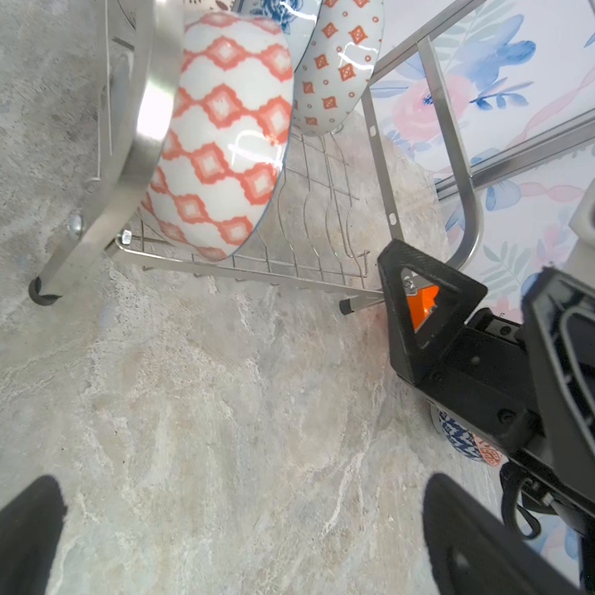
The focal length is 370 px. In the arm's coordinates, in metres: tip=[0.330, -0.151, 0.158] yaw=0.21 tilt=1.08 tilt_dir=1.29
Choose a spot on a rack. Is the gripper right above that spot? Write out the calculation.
Rack: pixel (302, 253)
Spot straight below the gripper: (60, 473)
Gap right in the picture ≈ 0.205 m
Gap up in the picture ≈ 0.187 m
Picture right, in the arm's axes = (cos(yaw), sin(yaw)) = (cos(0.21), sin(0.21)) = (0.978, 0.208)
Picture up, in the arm's axes = (-sin(yaw), cos(yaw)) = (-0.208, 0.978)
Move = gap right · picture right + gap up · picture up = 0.205 · (0.978, 0.208) + 0.187 · (-0.208, 0.978) = (0.162, 0.226) m
Target = tip + move = (0.330, -0.151) + (0.162, 0.226) = (0.492, 0.075) m
Length of the move = √(0.162² + 0.226²) = 0.278 m
Lined up (within 0.02 m)? 0.278 ≥ 0.02, so no
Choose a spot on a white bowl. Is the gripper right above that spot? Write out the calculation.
White bowl: pixel (209, 195)
Spot straight below the gripper: (60, 473)
Gap right in the picture ≈ 0.003 m
Gap up in the picture ≈ 0.100 m
Picture right, in the arm's axes = (cos(yaw), sin(yaw)) = (cos(0.21), sin(0.21)) = (0.978, 0.208)
Picture up, in the arm's axes = (-sin(yaw), cos(yaw)) = (-0.208, 0.978)
Move = gap right · picture right + gap up · picture up = 0.003 · (0.978, 0.208) + 0.100 · (-0.208, 0.978) = (-0.018, 0.098) m
Target = tip + move = (0.330, -0.151) + (-0.018, 0.098) = (0.312, -0.053) m
Length of the move = √((-0.018)² + 0.098²) = 0.100 m
Lined up (within 0.02 m)? 0.100 ≥ 0.02, so no
